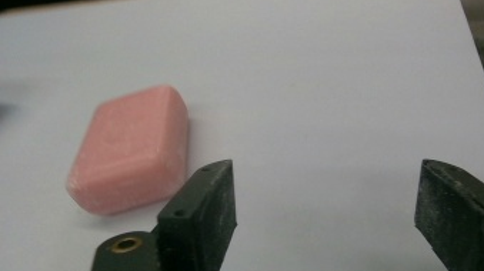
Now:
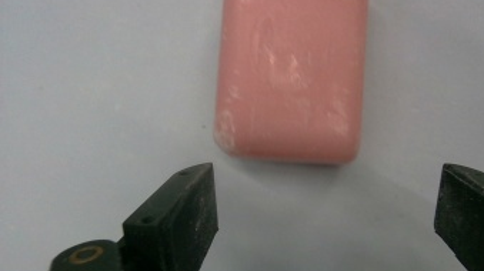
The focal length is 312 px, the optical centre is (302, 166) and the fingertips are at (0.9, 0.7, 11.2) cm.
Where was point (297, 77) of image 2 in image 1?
[124, 136]
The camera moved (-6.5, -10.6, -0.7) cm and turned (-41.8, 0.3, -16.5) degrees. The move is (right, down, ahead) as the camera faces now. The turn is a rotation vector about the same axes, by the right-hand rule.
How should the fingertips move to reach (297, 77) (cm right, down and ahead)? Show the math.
Same point in image 1: (124, 136)
Lens distortion: small
Without the rotation = (124, 136) rotated by (41.8, -0.3, 16.5) degrees = (88, -270)
Shift in y = -270 - 77 = -347 px
Pixels from centre = -270 - 166 = -436 px
Depth = (focal length × move down - pixels from centre × move ahead) / shift = (312 × (-10.6) - (-436) × (-0.7)) / (-347) = (-3307.2 - 305.2) / (-347) = -3612.4 / (-347) = 10.4 cm
Right of the camera = (x - centre x) × depth / focal length = (297 - 302) × 10.4 / 312 = -0.2 cm
Down from the camera = (y - centre y) × depth / focal length = (77 - 166) × 10.4 / 312 = -3.0 cm
From the fingertips = (right, down, depth) - fingertips = (-0.2, -3.0, 10.4) - (0.9, 0.7, 11.2) = (-1.1, -3.7, -0.8) cm
Between the fingers? no
